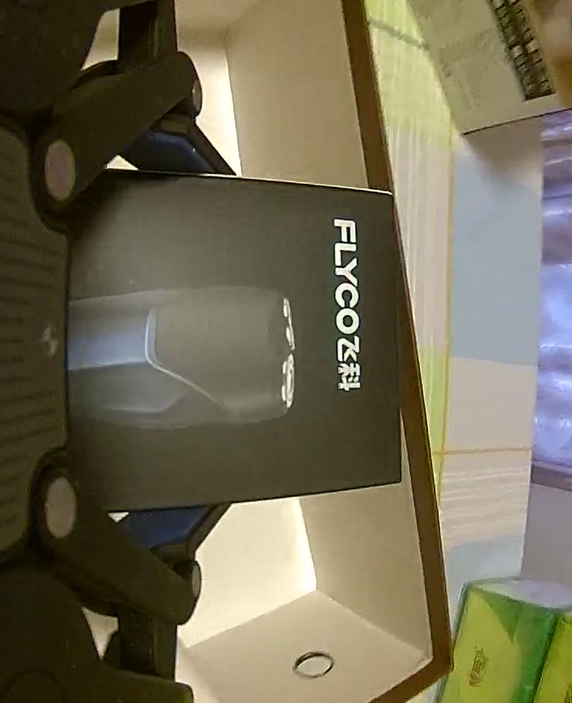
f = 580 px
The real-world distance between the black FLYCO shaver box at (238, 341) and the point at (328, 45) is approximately 15.2 cm.
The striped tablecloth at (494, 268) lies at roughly 41.2 cm from the camera.
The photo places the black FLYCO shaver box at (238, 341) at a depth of 12.9 cm.
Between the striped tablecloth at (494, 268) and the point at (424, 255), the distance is 7.3 cm.
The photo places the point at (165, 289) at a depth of 12.4 cm.
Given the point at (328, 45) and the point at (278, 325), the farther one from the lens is the point at (328, 45).
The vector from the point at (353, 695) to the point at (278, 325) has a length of 20.1 cm.
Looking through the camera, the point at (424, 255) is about 37.5 cm away.
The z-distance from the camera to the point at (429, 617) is 24.6 cm.
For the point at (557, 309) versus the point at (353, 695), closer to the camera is the point at (353, 695).
